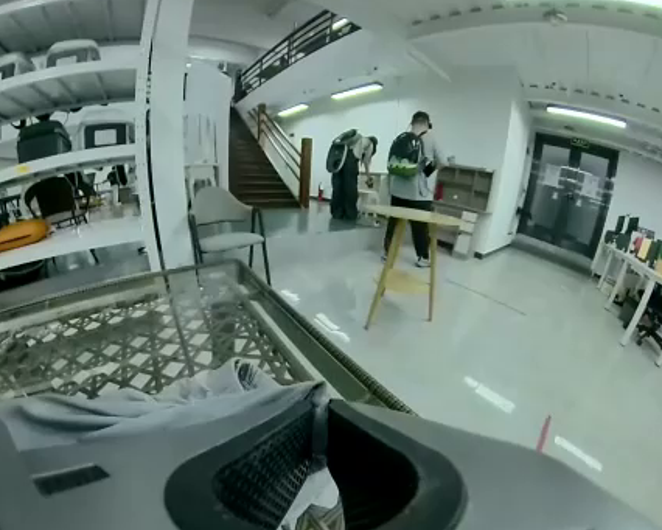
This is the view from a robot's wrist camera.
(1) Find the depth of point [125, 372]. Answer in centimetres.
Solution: 21 cm
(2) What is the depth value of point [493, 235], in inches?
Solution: 130 in
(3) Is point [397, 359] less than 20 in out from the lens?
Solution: no
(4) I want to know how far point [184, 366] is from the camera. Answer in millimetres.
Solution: 240 mm
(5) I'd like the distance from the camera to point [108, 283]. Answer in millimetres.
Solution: 376 mm
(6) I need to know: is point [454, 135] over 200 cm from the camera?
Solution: yes
